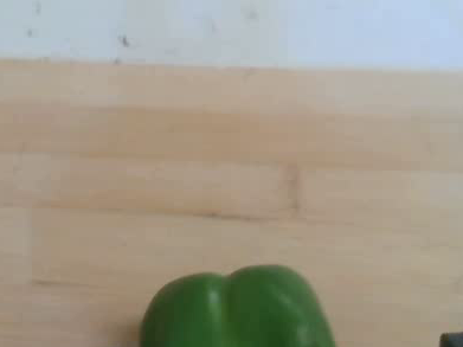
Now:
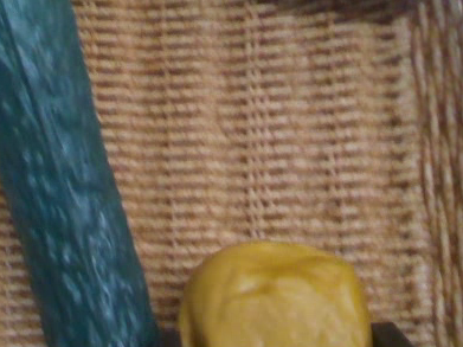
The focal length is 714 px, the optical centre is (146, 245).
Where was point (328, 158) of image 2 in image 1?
out of view
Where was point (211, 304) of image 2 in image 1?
out of view
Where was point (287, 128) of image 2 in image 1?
out of view
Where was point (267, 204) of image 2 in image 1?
out of view
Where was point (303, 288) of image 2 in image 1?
out of view
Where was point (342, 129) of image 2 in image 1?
out of view
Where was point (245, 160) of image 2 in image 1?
out of view
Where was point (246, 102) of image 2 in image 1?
out of view
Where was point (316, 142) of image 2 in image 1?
out of view
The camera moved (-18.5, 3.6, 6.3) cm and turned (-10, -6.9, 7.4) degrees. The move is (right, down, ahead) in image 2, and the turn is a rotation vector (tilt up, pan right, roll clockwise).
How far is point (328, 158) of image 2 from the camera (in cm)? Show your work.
Match in image 1: out of view, so can't triangulate
Estimated depth ≈ 23.9 cm
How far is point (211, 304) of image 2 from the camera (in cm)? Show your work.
Match in image 1: out of view, so can't triangulate
Estimated depth ≈ 17.8 cm
